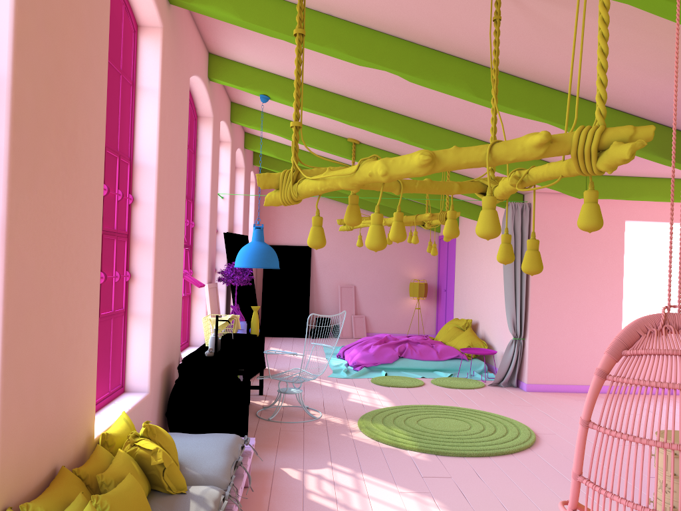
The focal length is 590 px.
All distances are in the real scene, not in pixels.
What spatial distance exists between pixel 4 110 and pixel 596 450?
5.83 m

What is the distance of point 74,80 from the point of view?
2.94 m

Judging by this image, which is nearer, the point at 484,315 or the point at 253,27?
the point at 253,27

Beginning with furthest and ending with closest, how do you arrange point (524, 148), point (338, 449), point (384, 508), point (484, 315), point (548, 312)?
1. point (484, 315)
2. point (548, 312)
3. point (338, 449)
4. point (384, 508)
5. point (524, 148)

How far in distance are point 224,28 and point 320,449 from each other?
4.19 m

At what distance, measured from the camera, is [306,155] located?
425 inches

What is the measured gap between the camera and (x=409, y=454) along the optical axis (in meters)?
5.54

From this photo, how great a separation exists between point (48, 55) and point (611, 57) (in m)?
3.54

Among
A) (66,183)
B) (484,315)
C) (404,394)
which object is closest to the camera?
(66,183)

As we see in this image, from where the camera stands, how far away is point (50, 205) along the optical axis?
2708 mm

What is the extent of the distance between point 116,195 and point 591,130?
10.9 ft

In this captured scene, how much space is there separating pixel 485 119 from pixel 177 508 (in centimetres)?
477

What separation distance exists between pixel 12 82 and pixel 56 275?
910 millimetres

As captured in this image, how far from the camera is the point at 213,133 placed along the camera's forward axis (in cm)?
725

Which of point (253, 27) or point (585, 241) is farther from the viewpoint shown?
point (585, 241)

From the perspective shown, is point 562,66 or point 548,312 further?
point 548,312

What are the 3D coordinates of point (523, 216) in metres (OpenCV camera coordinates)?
(2.70, -0.68, 8.74)

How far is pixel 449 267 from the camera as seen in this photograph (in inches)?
533

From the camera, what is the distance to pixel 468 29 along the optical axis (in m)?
4.31

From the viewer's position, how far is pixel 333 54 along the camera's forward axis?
4860 millimetres

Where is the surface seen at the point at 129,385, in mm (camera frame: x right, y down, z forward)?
(-1656, 966, 4626)

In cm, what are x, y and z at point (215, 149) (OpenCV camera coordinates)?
(-158, -142, 742)

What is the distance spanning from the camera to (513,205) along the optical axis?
28.6 ft
